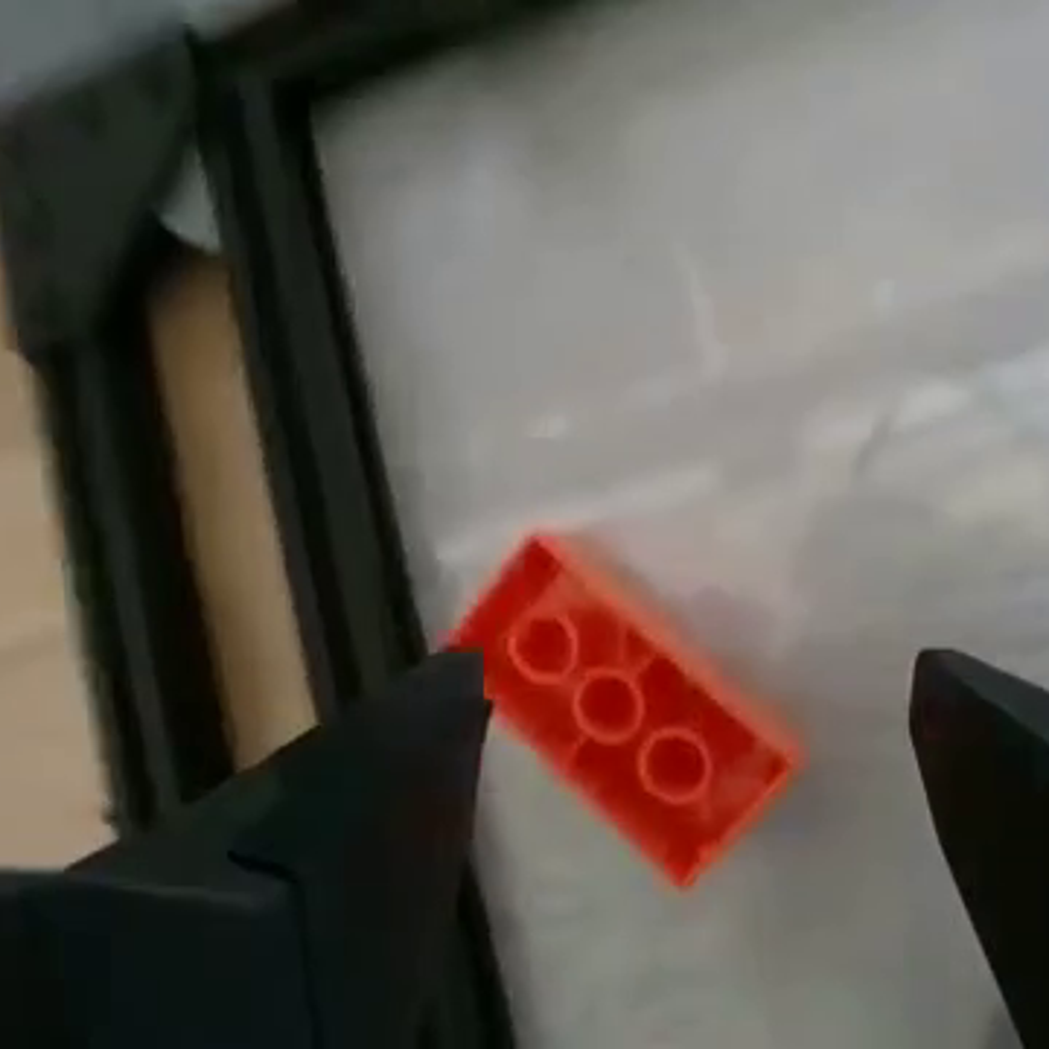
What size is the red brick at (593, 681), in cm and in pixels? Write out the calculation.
Real span ≈ 6.4 cm
Edges: (490, 585), (748, 825)
Span in pixels = √((748 - 490)² + (825 - 585)²) = 352 px
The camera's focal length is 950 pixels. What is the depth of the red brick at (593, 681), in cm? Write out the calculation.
Distance = focal length · real span / span in pixels = 950 · 6.4 / 352 = 17.3 cm
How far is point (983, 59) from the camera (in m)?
0.183
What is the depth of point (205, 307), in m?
0.220
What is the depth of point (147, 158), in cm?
20.4
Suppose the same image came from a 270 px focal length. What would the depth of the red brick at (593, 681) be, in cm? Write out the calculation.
Distance = focal length · real span / span in pixels = 270 · 6.4 / 352 = 4.9 cm
